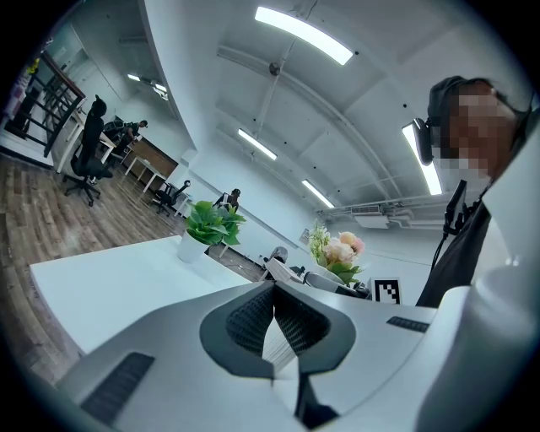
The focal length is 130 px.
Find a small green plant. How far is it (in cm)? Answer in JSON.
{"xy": [211, 225], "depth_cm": 43.4}
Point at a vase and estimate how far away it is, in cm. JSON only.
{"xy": [191, 250], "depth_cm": 40.7}
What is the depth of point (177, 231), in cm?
246.4
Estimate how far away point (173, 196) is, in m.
2.887
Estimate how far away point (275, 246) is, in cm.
447.7
